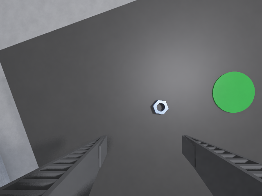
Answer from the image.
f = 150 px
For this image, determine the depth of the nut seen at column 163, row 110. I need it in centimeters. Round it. That's 37 cm.
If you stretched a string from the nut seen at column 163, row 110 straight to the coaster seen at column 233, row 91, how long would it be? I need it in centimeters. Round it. Just about 18 cm.
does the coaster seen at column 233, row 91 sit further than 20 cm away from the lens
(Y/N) Y.
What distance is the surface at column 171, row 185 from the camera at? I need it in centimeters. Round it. Its depth is about 39 cm.
